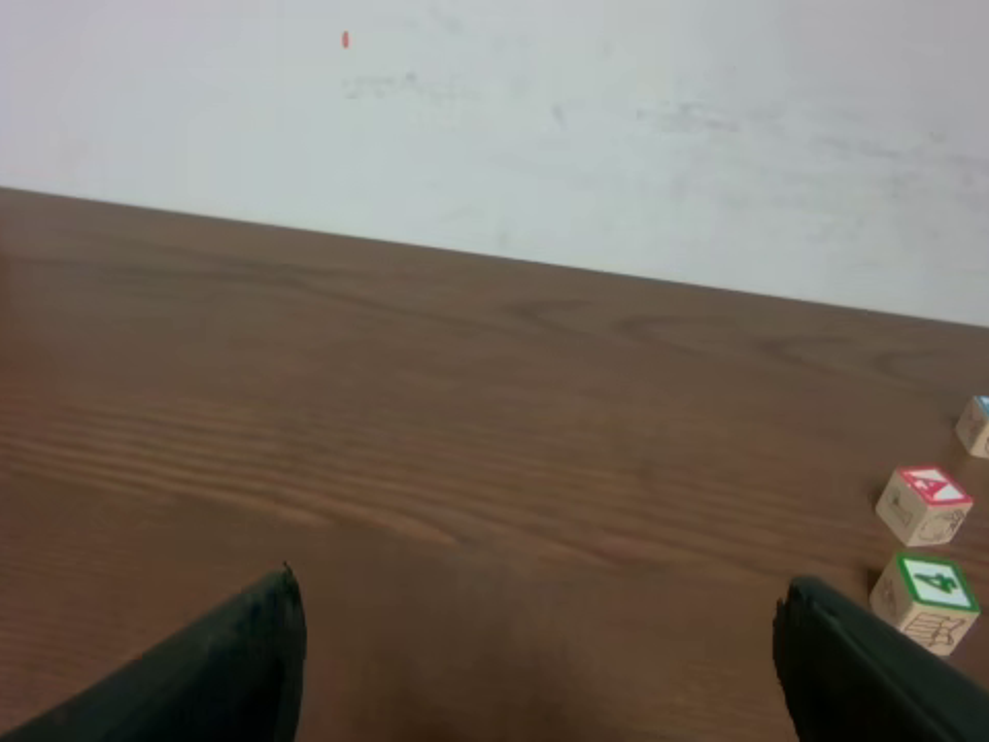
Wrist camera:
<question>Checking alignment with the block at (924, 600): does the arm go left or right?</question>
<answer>right</answer>
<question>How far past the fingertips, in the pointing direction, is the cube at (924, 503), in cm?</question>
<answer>roughly 21 cm</answer>
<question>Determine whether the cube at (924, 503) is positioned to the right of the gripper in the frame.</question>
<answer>yes</answer>
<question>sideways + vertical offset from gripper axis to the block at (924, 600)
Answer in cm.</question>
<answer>16 cm right; 14 cm down</answer>
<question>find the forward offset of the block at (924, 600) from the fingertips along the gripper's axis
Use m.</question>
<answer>roughly 0.14 m</answer>
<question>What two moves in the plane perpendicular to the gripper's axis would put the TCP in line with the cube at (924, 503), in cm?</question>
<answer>20 cm right; 14 cm down</answer>
